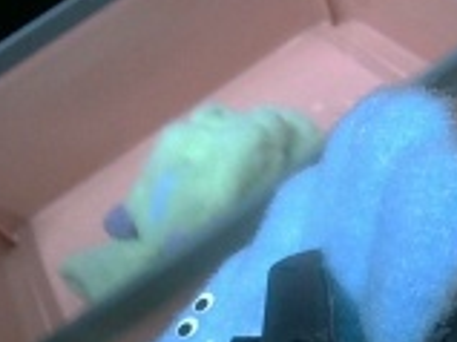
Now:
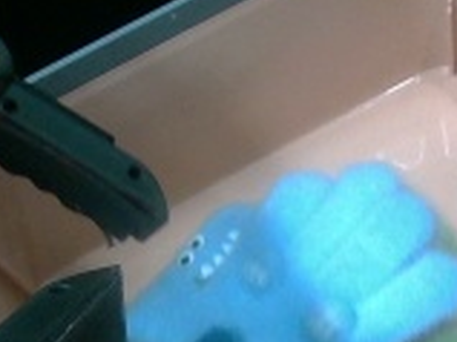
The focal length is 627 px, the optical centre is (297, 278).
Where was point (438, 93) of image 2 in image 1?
[323, 42]
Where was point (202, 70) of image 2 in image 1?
[121, 40]
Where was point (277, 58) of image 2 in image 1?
[182, 26]
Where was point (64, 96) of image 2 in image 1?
[14, 69]
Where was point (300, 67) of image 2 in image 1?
[203, 32]
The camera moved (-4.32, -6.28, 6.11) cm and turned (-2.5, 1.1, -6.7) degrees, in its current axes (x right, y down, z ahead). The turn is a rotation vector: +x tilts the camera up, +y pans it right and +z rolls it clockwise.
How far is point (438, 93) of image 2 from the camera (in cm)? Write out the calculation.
Same point in image 1: (323, 42)
Lens distortion: small
With the camera's turn undone = (323, 42) rotated by (2.5, -1.1, 6.7) degrees = (341, 15)
Disparity in x = 341 - 438 = -97 px
Pixels from centre = 341 - 297 = 44 px
Depth = (focal length · move right - pixels from centre · move ahead) / disparity = (627 · (-4.32) - 44 · 6.11) / (-97) = (-2708.64 - 268.84) / (-97) = -2977.48 / (-97) = 30.7 cm
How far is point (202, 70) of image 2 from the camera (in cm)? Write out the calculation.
Same point in image 1: (121, 40)
Lens distortion: small
With the camera's turn undone = (121, 40) rotated by (2.5, -1.1, 6.7) degrees = (136, -13)
Disparity in y = -13 - 70 = -83 px
Pixels from centre = -13 - 278 = -291 px
Depth = (focal length · move down - pixels from centre · move ahead) / disparity = (627 · (-6.28) - (-291) · 6.11) / (-83) = (-3937.56 - (-1778.01)) / (-83) = -2159.55 / (-83) = 26.0 cm
